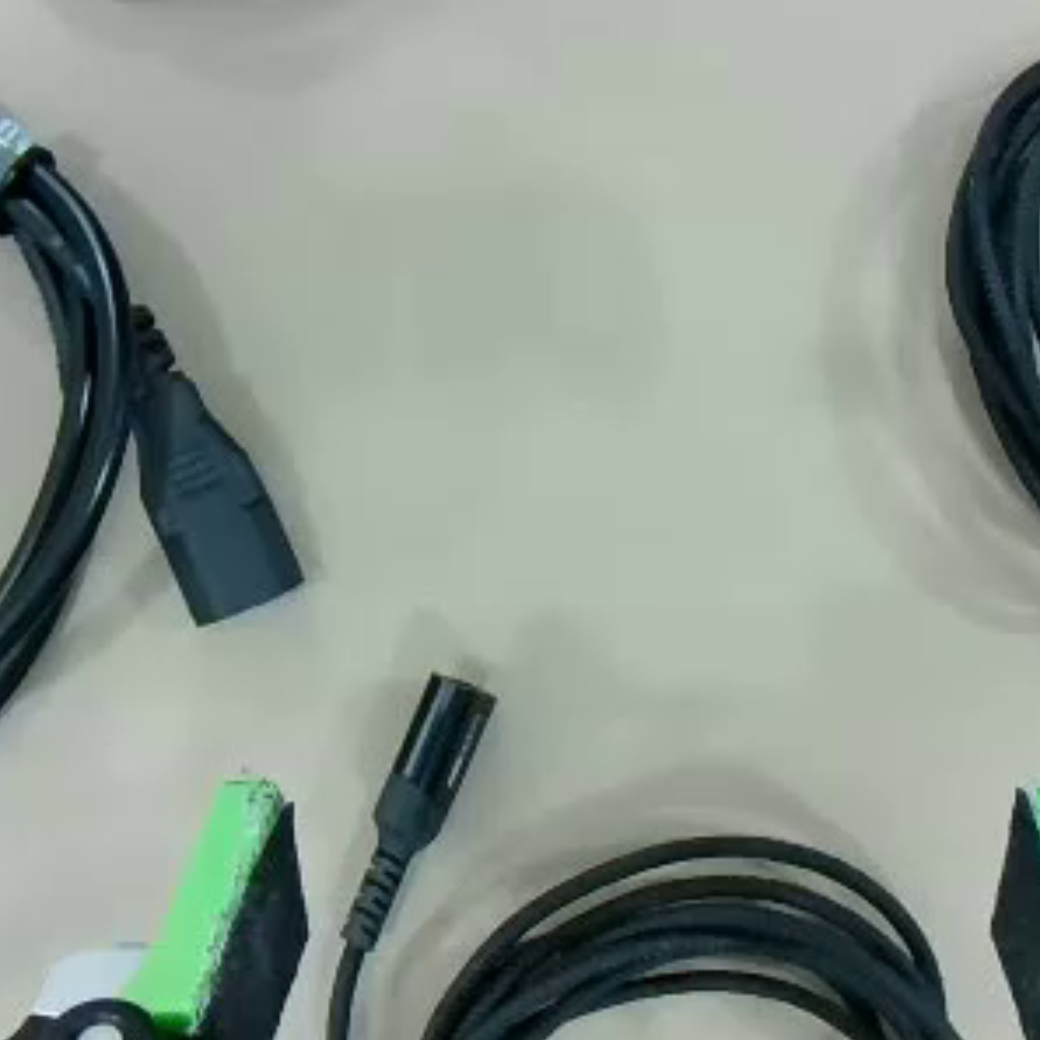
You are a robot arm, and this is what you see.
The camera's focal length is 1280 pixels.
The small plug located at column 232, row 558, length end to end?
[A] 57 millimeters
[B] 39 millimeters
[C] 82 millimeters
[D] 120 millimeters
[A] 57 millimeters
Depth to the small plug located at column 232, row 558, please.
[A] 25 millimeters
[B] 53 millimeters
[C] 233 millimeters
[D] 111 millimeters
[C] 233 millimeters
